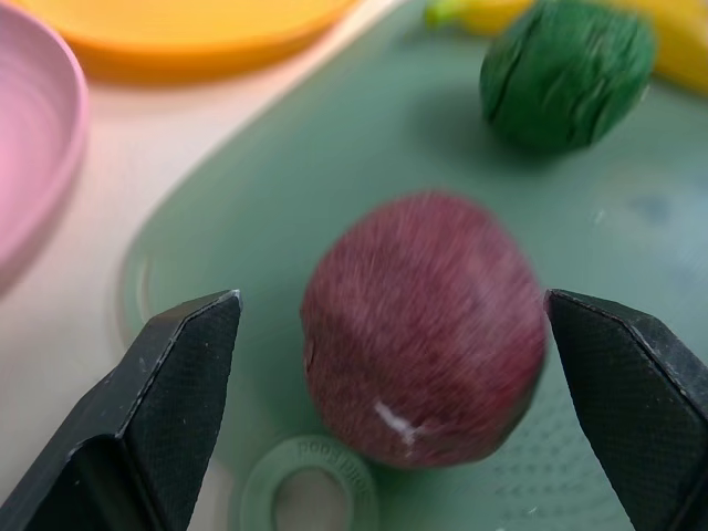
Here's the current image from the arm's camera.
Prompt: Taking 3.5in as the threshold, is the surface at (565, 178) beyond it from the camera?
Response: yep

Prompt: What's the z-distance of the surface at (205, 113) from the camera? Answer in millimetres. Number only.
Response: 194

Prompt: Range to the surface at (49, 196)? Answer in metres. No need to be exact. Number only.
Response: 0.16

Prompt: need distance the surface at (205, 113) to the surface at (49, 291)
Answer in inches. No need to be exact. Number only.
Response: 4

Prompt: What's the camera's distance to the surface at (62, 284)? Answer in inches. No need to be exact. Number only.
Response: 6

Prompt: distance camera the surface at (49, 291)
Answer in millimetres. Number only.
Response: 145

